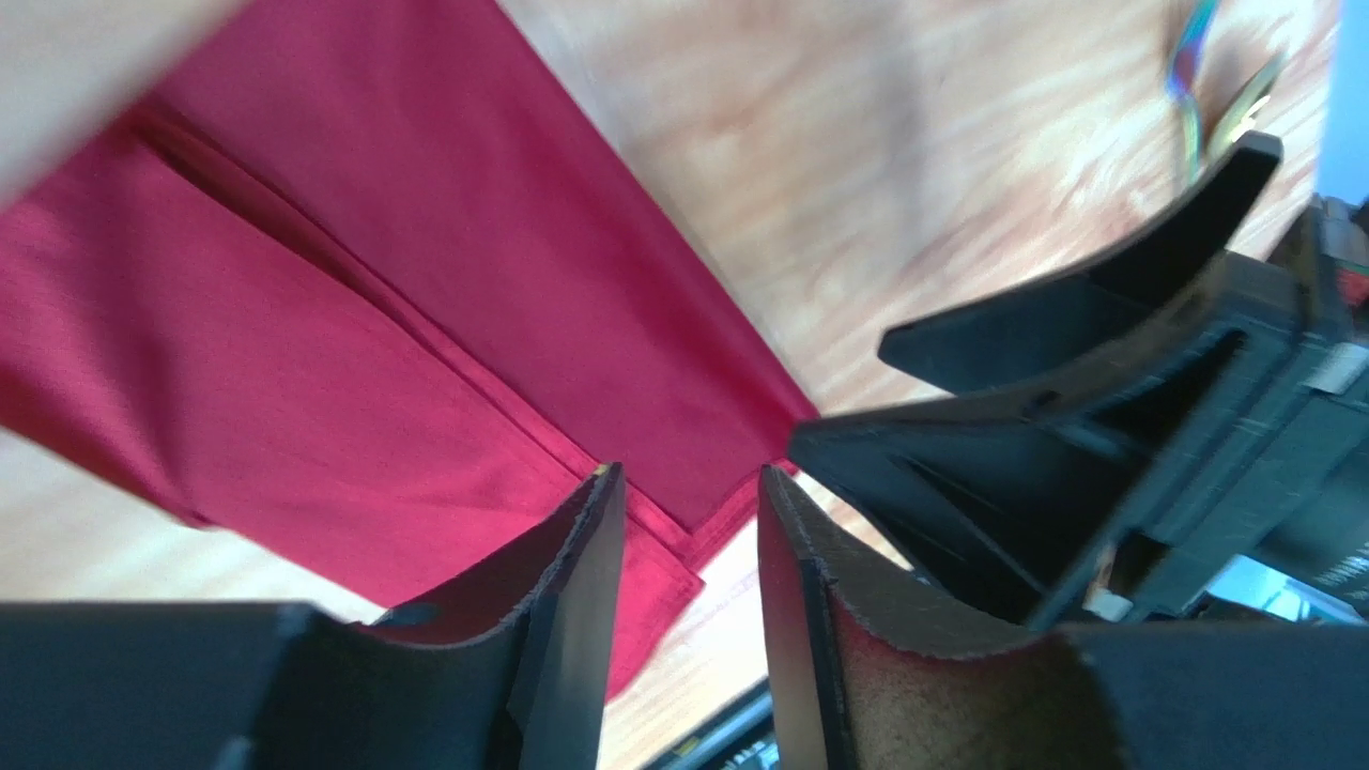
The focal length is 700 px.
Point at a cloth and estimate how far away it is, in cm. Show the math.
Position in the image: (368, 311)
Opposite edges: (279, 552), (542, 65)
Apparent size = sqrt((542 - 279)^2 + (552 - 65)^2) = 553 px
Physical size ≈ 16.7 cm
Depth = focal length * physical size / apparent size = 700 * 16.7 / 553 = 21.1 cm
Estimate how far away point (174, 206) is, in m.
0.171
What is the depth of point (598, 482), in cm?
12.8
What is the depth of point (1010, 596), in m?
0.173
